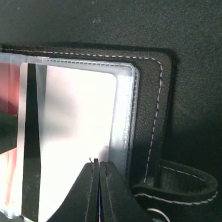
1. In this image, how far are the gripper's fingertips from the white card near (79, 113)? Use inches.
Roughly 1.1 inches.
